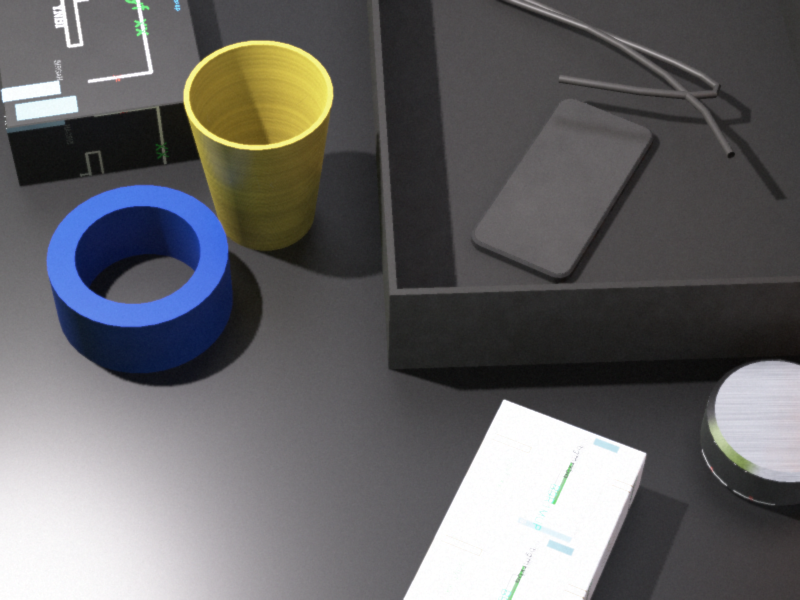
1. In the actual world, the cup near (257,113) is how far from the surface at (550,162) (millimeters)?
Approximately 196 millimetres
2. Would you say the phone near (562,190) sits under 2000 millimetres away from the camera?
Yes
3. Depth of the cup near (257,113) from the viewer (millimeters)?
Approximately 1149 millimetres
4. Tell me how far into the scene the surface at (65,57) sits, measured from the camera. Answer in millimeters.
Approximately 1176 millimetres
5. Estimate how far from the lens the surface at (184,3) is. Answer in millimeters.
Approximately 1207 millimetres
